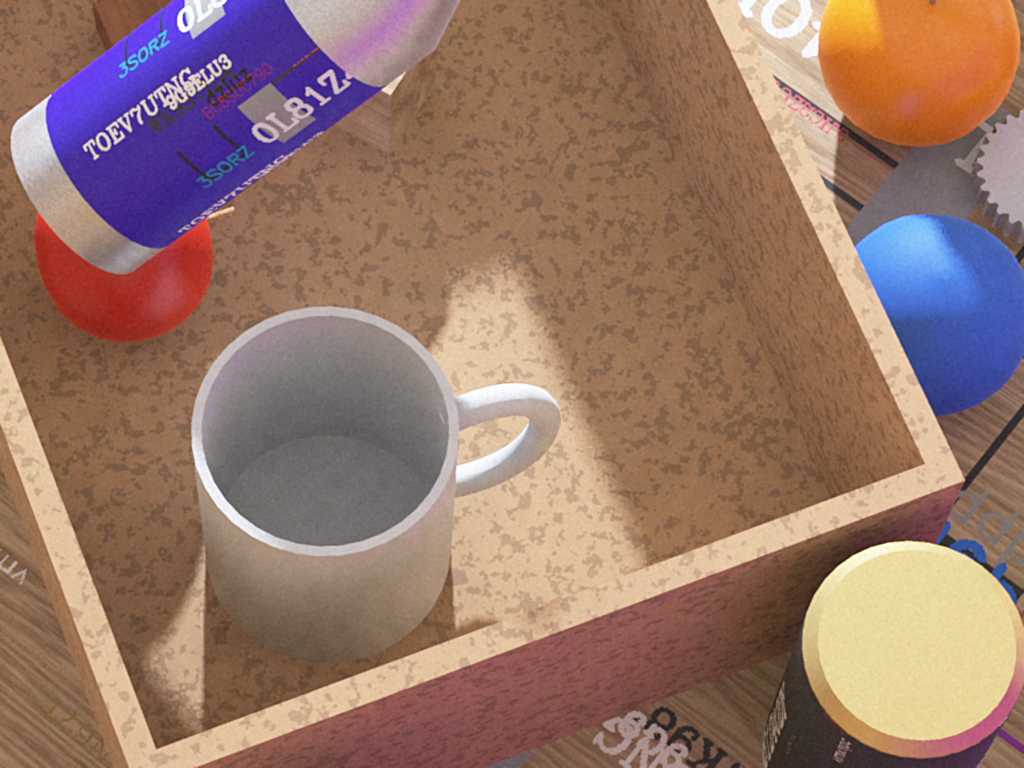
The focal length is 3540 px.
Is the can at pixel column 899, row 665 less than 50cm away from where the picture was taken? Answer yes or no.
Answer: no
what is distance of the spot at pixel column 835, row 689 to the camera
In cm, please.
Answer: 102.3cm
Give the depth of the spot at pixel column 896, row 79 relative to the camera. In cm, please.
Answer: 117.5cm
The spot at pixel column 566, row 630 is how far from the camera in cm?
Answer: 103.0cm
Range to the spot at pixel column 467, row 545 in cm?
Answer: 116.1cm
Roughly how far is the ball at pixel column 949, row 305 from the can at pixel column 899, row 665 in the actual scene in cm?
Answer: 15.2cm
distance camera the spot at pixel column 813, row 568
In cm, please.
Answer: 107.4cm
